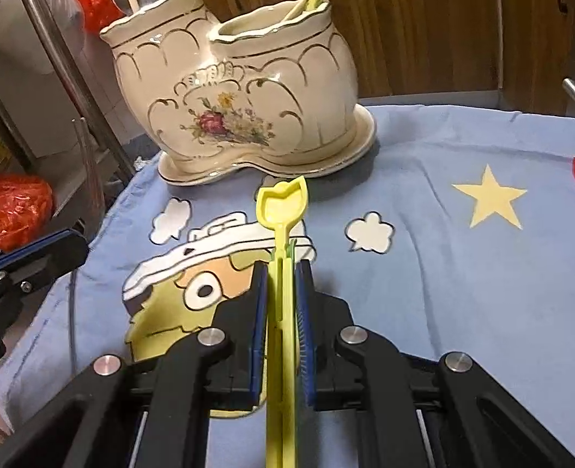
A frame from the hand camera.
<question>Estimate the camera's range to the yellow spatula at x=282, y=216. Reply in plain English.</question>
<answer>Looking through the camera, the yellow spatula at x=282, y=216 is about 14.7 centimeters away.</answer>
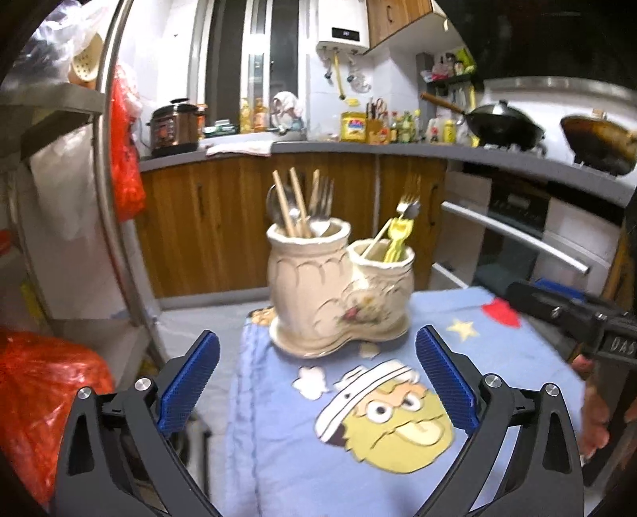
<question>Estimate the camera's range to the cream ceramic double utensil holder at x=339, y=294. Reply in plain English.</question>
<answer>Looking through the camera, the cream ceramic double utensil holder at x=339, y=294 is about 24.3 centimeters away.</answer>
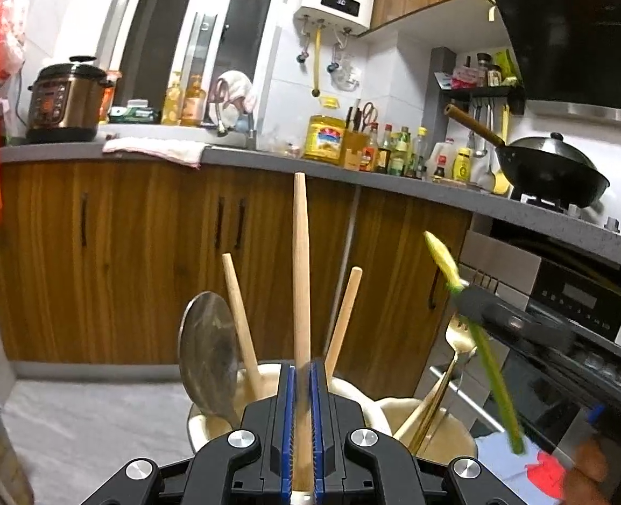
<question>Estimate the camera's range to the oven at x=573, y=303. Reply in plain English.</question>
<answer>Looking through the camera, the oven at x=573, y=303 is about 42.8 centimeters away.</answer>
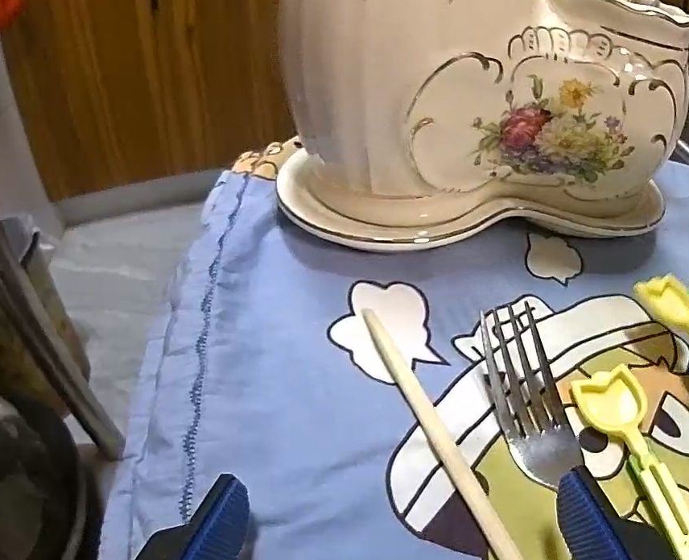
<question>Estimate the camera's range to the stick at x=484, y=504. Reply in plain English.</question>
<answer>Looking through the camera, the stick at x=484, y=504 is about 12.5 centimeters away.</answer>
